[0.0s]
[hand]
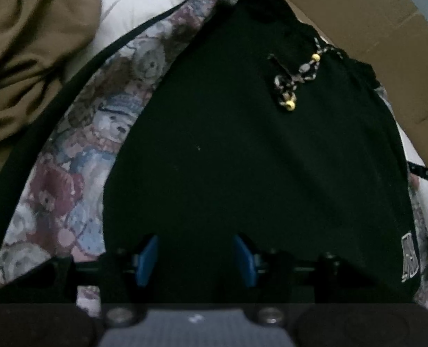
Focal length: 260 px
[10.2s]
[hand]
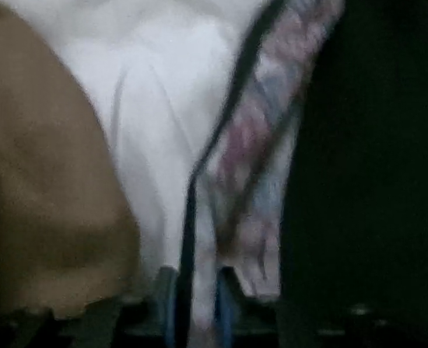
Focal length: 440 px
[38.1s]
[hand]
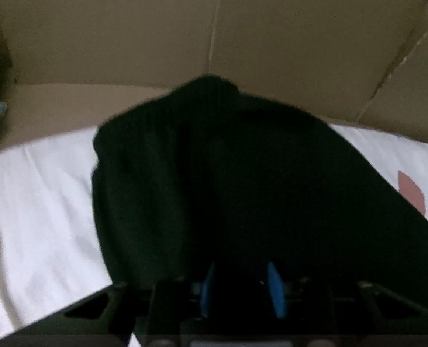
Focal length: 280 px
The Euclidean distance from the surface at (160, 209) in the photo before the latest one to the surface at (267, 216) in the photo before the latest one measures 4.5 cm.
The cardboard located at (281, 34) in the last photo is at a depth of 24.4 cm.
